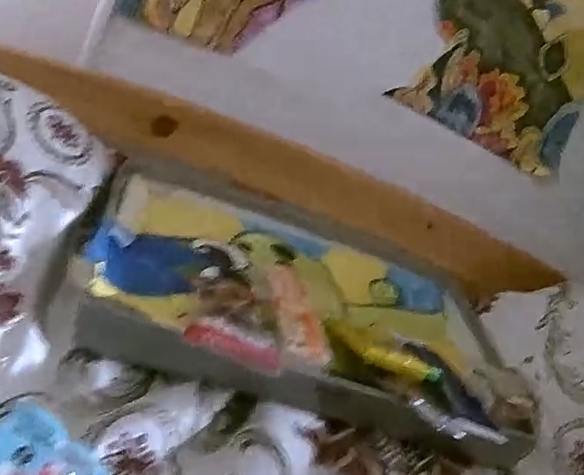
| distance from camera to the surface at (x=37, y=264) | 40.6 cm |
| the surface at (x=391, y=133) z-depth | 70.9 cm |
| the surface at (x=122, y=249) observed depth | 48.8 cm |
